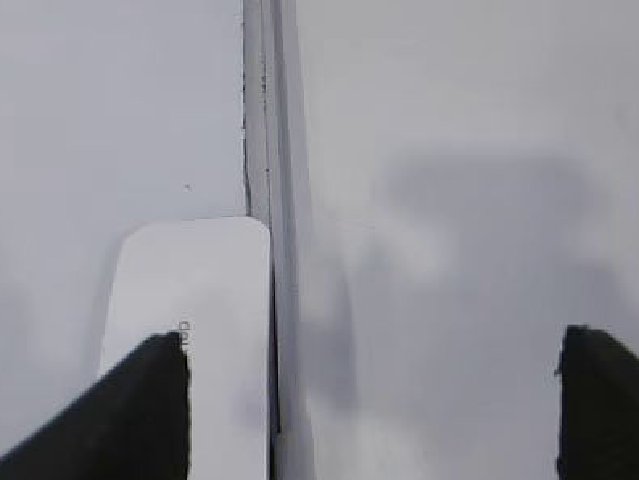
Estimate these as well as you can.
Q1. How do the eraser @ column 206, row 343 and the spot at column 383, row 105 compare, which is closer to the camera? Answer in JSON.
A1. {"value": "eraser @ column 206, row 343"}

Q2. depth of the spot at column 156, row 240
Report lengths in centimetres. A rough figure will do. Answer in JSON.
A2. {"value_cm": 34}

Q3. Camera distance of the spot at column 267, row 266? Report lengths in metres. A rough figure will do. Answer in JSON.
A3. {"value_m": 0.32}

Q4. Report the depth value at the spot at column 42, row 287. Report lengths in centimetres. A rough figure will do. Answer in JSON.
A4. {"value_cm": 36}

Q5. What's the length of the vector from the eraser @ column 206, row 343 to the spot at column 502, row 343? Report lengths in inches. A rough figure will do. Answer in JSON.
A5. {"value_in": 5}

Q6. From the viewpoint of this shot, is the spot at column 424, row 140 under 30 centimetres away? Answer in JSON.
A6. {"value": false}

